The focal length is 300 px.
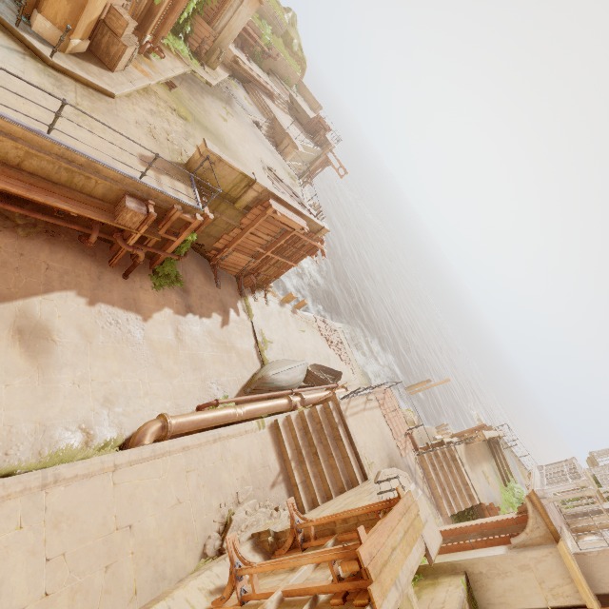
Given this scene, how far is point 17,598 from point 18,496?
1.39m

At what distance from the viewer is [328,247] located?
46188 mm

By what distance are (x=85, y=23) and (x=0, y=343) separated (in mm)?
8846

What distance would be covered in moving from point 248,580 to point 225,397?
6.21 meters

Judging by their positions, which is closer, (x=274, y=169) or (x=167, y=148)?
(x=167, y=148)

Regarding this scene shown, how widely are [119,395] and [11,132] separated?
6.57 meters

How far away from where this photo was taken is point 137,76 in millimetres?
11070

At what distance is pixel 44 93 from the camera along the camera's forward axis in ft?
24.3

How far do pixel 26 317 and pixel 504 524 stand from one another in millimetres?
14609

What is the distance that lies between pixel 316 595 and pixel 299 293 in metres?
26.0

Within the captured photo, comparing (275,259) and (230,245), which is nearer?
(230,245)

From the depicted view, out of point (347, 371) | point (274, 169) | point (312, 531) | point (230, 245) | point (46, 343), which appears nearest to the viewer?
point (312, 531)

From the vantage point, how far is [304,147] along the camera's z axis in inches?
1124

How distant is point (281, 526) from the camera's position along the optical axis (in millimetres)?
7426

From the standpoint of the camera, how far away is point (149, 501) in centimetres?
649

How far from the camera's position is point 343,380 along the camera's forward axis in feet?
80.9

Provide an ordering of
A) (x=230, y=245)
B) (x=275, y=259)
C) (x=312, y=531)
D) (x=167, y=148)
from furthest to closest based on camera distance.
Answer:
(x=275, y=259), (x=230, y=245), (x=167, y=148), (x=312, y=531)

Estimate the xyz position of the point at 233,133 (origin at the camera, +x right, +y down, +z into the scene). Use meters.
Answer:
(-3.81, -9.17, 16.34)

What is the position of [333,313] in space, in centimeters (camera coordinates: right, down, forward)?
(329, 103, 3456)

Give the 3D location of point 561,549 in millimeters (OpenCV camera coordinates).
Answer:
(5864, 5583, 6938)

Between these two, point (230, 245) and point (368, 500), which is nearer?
point (368, 500)

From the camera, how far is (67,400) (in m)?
7.30

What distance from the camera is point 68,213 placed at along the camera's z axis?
8.38m
